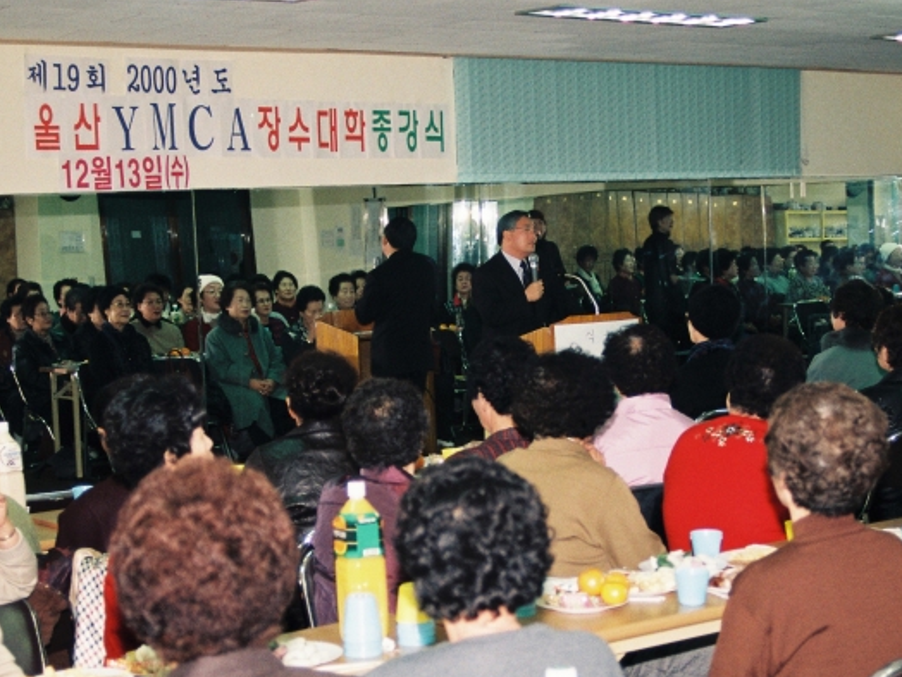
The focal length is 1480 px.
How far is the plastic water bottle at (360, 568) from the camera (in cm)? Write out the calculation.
Opposite edges: (353, 479), (386, 636)
Real size: about 36.9 cm
Apparent size = sqrt((386 - 353)^2 + (636 - 479)^2) = 160 px
Depth = focal length * real size / apparent size = 1480 * 36.9 / 160 = 341.3 cm
